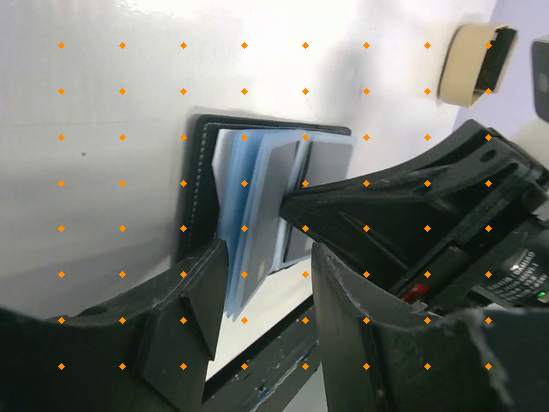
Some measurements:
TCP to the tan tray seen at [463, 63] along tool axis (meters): 0.337
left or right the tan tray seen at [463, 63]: right
